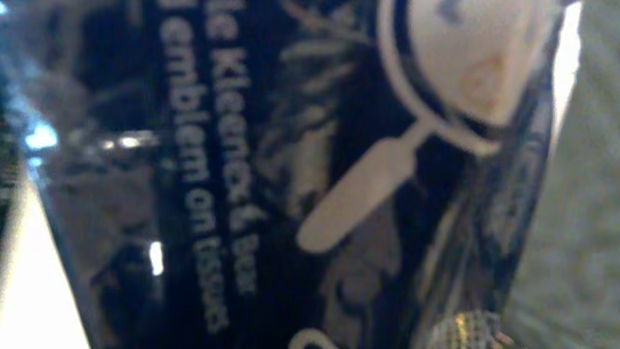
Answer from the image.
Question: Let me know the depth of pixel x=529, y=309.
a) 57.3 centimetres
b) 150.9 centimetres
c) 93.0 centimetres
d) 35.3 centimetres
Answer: d

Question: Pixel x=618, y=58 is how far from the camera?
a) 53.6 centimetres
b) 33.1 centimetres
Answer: b

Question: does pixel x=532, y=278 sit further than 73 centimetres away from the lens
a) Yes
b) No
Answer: b

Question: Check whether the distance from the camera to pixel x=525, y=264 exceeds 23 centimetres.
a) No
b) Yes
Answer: b

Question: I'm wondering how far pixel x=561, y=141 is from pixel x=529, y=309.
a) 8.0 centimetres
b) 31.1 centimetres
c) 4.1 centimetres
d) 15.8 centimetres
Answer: d

